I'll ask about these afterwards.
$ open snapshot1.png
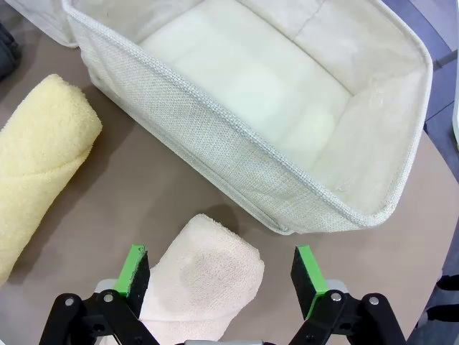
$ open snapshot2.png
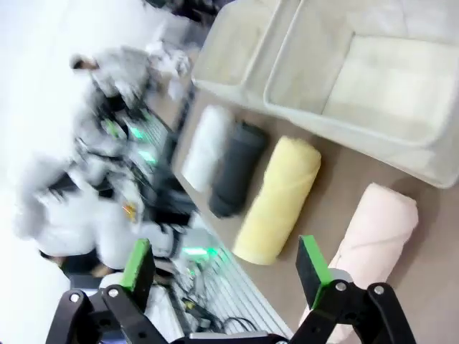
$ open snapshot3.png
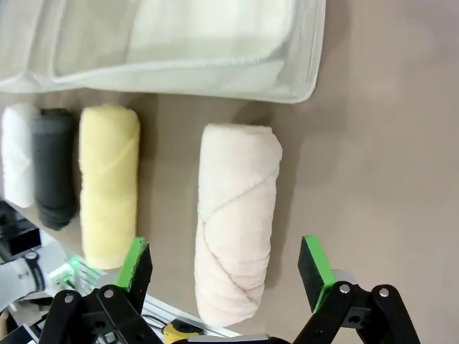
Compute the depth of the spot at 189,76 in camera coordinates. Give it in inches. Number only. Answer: 7
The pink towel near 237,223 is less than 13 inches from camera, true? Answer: yep
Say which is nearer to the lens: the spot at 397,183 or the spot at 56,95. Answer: spot at 397,183
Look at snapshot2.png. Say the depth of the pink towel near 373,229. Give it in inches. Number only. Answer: 10
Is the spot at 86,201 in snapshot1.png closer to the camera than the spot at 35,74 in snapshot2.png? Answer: yep
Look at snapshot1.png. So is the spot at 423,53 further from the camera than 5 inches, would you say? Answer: yep
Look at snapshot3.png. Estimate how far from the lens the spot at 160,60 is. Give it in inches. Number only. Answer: 13
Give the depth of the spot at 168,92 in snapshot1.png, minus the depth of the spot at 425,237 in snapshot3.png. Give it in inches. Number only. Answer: -3
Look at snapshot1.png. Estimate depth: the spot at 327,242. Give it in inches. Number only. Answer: 11
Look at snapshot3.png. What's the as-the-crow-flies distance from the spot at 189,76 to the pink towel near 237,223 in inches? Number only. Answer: 5
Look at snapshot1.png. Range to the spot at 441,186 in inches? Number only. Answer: 13
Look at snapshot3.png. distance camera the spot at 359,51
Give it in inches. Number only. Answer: 9
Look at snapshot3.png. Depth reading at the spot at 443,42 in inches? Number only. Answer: 7
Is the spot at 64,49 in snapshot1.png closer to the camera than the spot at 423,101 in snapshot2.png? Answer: yep
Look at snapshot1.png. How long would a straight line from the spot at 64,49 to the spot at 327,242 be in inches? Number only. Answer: 15
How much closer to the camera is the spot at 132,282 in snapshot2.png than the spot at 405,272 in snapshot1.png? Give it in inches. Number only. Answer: 7
